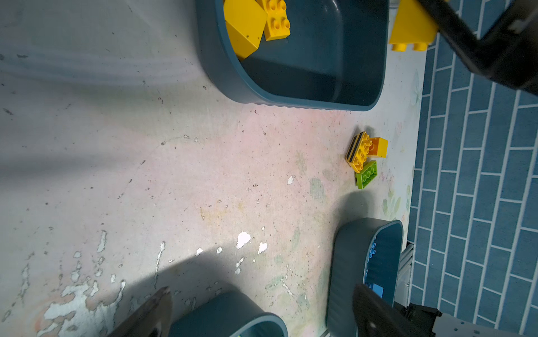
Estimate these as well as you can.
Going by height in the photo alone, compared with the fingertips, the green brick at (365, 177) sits higher.
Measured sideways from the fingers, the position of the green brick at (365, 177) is 211mm right.
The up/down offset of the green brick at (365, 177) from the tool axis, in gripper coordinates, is 75mm down.
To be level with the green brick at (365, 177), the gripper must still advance 281mm.
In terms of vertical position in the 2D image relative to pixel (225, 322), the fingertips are further up.
